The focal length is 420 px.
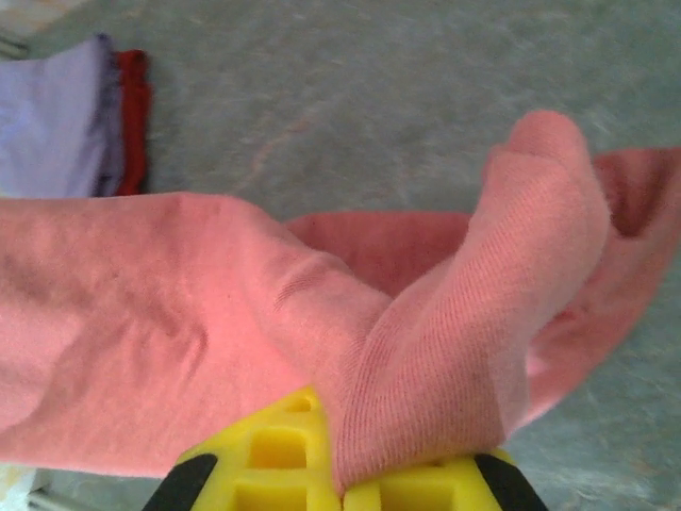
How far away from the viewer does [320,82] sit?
1.267 ft

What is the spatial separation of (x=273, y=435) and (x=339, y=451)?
0.048 feet

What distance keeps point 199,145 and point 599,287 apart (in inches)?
16.07

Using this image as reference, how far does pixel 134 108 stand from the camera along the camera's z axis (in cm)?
49.3

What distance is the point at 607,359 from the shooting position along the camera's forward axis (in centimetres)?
27.9

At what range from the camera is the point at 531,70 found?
0.30m

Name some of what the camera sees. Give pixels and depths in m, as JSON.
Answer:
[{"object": "lilac shirt", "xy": [53, 132], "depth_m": 0.499}, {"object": "dark red shirt", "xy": [133, 118], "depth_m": 0.493}]

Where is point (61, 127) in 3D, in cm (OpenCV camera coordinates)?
(-33.8, -14.8, 49.0)

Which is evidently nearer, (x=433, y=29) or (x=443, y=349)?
(x=443, y=349)

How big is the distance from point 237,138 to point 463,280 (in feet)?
1.34

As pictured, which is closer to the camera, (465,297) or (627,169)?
(465,297)

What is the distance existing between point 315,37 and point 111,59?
0.858ft

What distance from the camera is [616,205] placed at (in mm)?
259

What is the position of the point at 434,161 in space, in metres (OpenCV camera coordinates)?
(0.072, -0.073, 0.335)

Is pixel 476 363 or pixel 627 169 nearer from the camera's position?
pixel 476 363

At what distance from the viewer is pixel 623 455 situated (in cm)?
27.6

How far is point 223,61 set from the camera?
444 millimetres

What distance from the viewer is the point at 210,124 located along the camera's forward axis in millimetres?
456
